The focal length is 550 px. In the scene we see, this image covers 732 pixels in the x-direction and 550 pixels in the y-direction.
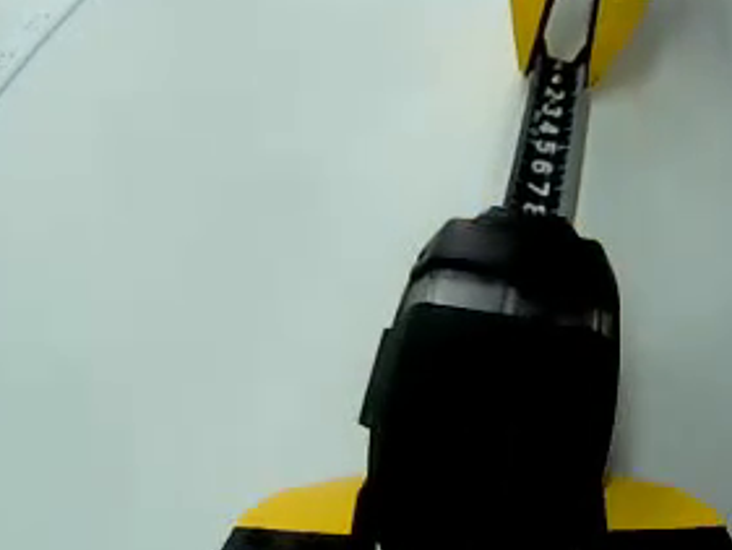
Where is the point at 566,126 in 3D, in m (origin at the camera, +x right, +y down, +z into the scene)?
(0.081, -0.061, 0.210)

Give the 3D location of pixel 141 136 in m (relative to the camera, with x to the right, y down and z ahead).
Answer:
(-0.115, -0.065, 0.254)

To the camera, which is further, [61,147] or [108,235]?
[61,147]

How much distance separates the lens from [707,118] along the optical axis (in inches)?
8.23

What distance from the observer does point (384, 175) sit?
219mm

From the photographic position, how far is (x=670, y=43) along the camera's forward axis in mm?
236

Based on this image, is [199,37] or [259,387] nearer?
[259,387]

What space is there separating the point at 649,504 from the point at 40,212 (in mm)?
278

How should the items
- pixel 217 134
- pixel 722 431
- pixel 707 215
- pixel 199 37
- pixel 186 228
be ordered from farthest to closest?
pixel 199 37 > pixel 217 134 > pixel 186 228 > pixel 707 215 > pixel 722 431

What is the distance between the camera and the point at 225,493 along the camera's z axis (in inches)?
6.71

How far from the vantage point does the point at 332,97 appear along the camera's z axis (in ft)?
0.804

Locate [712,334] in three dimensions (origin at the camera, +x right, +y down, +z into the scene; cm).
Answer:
(12.1, 2.4, 16.7)

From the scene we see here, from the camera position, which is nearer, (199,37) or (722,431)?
(722,431)

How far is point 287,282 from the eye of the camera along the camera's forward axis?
0.666 feet

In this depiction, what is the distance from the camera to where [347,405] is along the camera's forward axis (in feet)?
0.586

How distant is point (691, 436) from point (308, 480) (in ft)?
0.413

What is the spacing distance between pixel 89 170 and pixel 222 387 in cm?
13.9

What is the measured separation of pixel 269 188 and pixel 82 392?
114mm

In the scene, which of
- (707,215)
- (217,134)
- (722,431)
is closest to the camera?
(722,431)

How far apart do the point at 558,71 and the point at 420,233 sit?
0.101 m

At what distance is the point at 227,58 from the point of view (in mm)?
272

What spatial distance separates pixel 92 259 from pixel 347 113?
0.132 metres

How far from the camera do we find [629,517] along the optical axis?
8.6 cm
